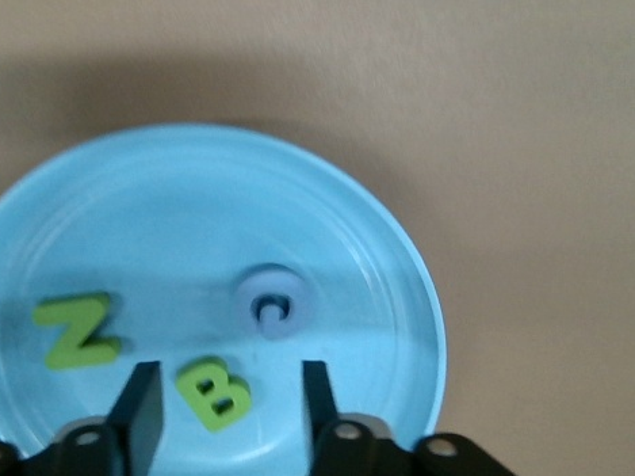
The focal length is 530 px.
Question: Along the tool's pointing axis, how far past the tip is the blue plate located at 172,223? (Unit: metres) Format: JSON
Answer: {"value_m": 0.05}

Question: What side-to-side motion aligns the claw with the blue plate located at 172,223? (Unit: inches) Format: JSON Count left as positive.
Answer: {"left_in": 1}

